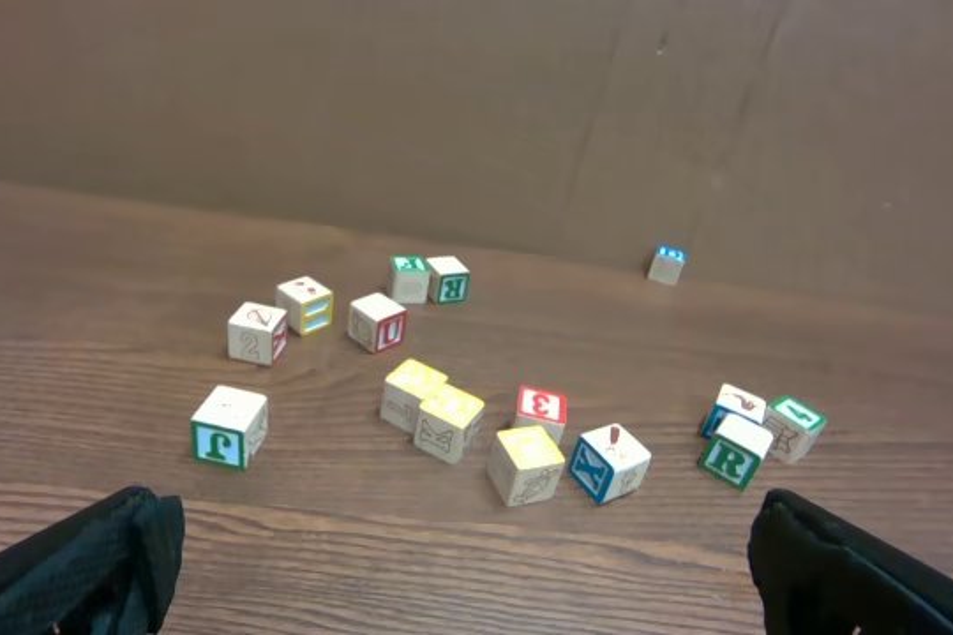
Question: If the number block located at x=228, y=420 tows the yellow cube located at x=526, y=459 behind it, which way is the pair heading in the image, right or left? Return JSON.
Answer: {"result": "left"}

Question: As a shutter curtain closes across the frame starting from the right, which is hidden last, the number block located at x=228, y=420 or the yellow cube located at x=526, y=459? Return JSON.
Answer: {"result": "the number block"}

